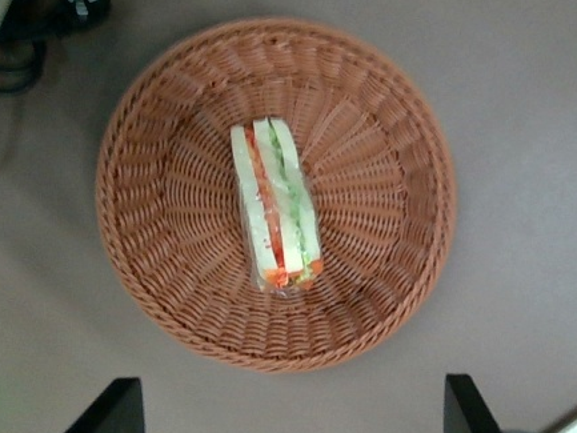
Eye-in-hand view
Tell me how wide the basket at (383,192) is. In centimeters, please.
29.3cm
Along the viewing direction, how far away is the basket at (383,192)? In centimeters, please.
46.3cm
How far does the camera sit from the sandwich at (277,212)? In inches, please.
16.0in
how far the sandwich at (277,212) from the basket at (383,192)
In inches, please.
4.1in
